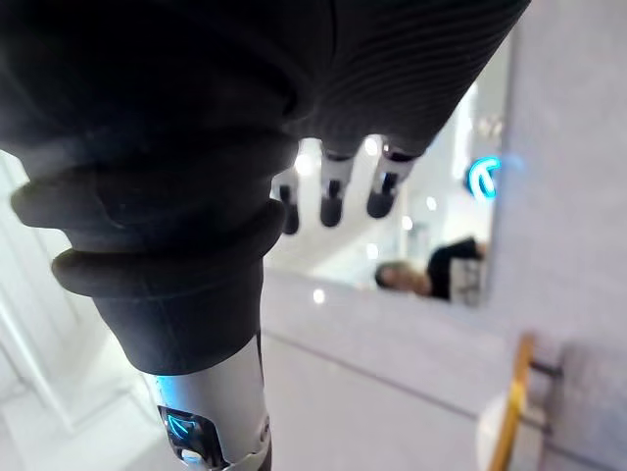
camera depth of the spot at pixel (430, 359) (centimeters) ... 54.7
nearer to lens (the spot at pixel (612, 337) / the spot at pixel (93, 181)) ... spot at pixel (93, 181)
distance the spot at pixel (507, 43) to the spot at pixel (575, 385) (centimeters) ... 46.1
